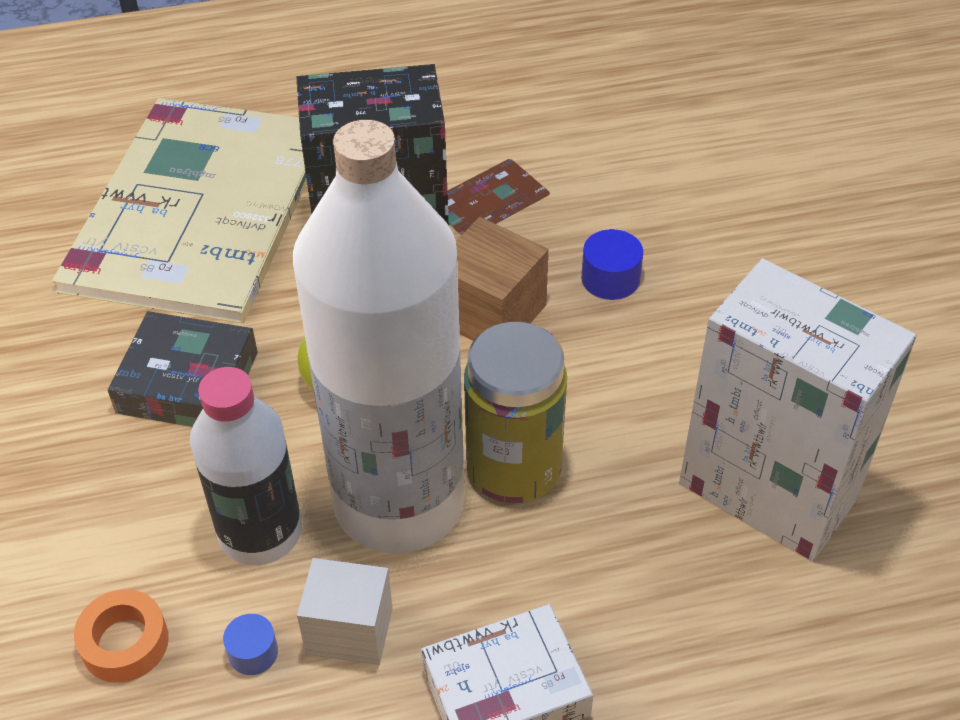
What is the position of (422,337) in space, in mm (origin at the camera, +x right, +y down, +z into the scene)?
(-31, -12, 724)

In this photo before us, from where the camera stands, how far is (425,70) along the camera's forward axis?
94.5 centimetres

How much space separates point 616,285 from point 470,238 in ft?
0.38

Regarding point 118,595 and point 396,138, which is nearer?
point 118,595

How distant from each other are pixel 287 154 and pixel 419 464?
0.40 metres

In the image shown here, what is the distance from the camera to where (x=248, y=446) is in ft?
2.58

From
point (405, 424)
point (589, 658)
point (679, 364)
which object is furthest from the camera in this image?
point (679, 364)

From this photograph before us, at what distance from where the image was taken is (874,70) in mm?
1189

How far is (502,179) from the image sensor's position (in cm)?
110.1

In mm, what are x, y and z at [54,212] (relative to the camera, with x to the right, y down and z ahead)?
(-341, -118, 1082)

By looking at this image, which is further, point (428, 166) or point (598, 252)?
point (598, 252)

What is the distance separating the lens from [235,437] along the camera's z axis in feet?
2.57

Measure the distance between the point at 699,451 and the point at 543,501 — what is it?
0.359 feet

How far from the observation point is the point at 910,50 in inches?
47.49

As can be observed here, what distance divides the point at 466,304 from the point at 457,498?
0.521ft

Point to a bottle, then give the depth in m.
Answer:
(245,470), 0.792 m

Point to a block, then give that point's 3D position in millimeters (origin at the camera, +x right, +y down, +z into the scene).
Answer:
(498,278), at (13, -57, 949)

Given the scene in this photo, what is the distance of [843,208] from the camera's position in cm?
107.7

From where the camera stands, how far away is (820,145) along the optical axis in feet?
3.69
